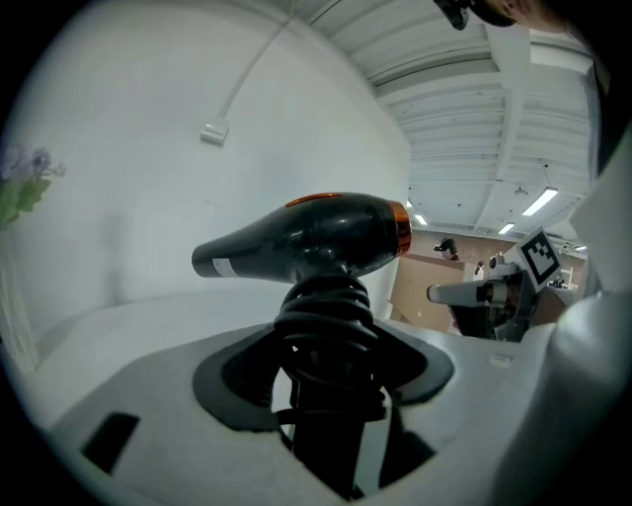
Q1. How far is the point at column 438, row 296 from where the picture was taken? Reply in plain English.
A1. The distance from the camera to the point at column 438, row 296 is 0.178 m.

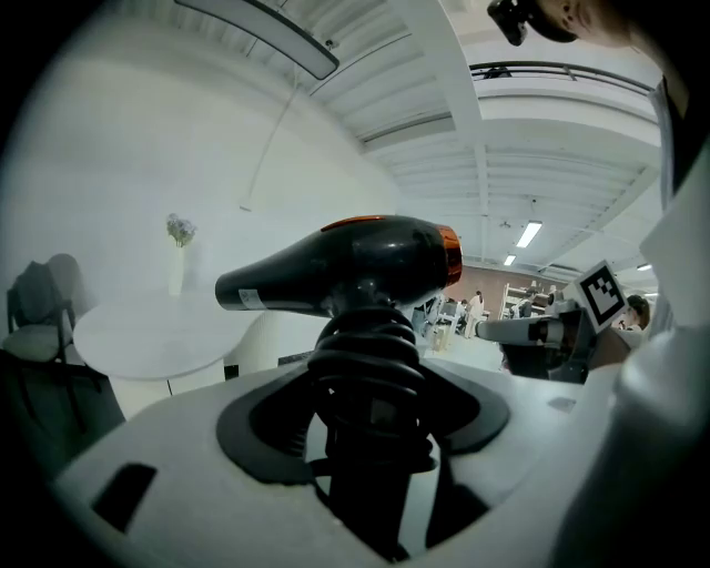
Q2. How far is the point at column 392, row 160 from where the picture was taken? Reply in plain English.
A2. The distance from the camera to the point at column 392, row 160 is 1.962 m.

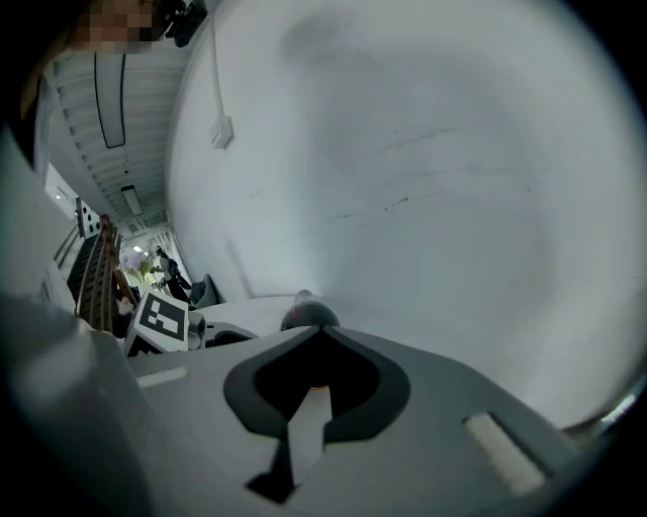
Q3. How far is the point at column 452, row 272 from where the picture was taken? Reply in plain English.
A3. The distance from the camera to the point at column 452, row 272 is 0.208 m.

